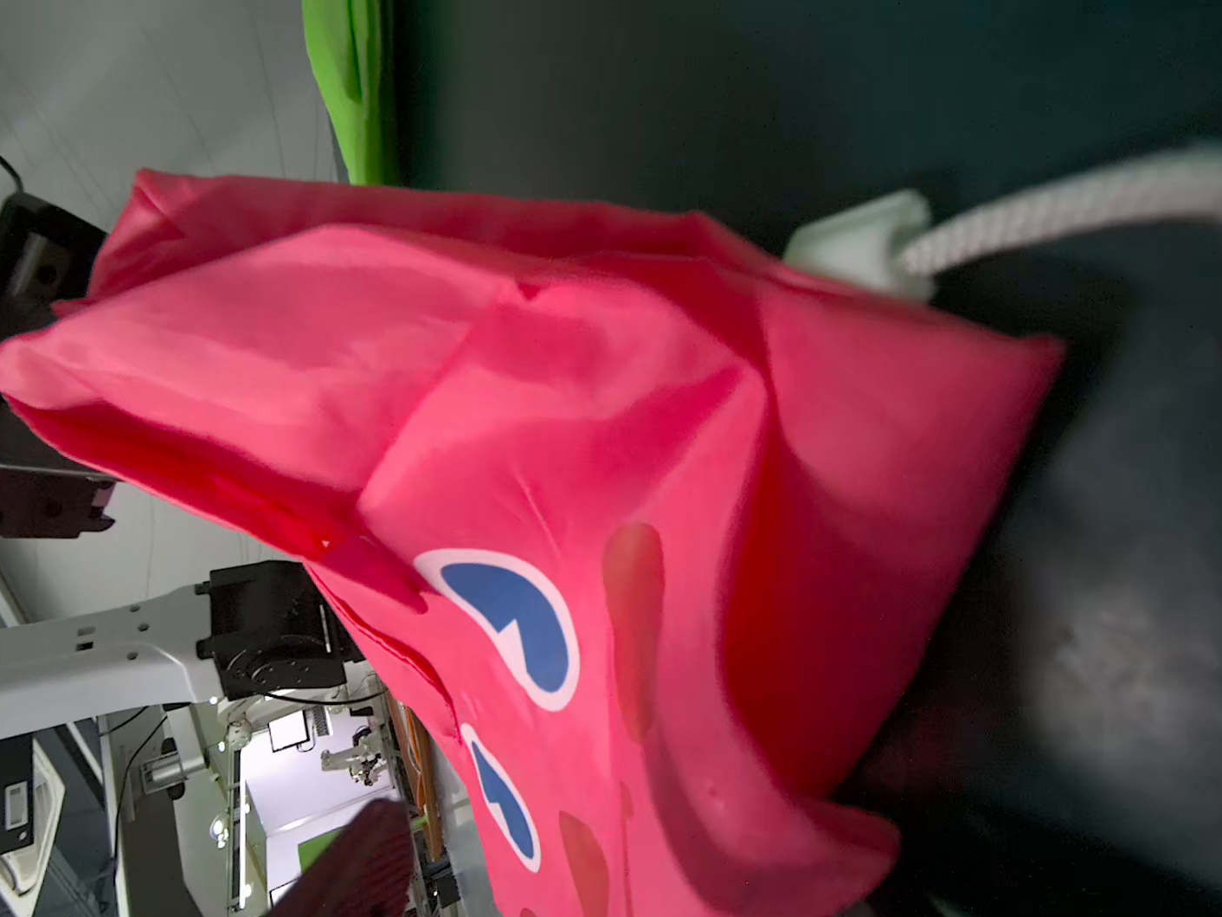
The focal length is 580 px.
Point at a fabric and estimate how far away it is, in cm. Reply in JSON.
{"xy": [624, 467], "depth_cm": 7.6}
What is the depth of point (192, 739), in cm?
89.7
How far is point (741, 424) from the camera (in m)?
0.06
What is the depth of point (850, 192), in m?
0.07
